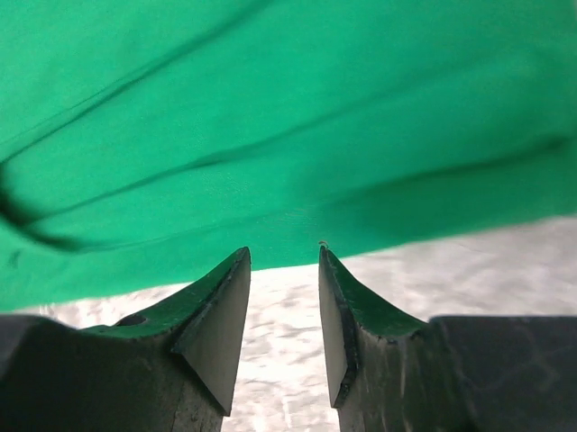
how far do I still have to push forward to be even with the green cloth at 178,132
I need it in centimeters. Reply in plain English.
Roughly 7.5 cm ahead of the tips.

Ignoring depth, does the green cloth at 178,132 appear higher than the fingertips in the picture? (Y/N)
Y.

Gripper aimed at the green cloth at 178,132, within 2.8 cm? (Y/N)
N.

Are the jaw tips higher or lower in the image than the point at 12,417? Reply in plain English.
In the image, the jaw tips appear higher than the point at 12,417.

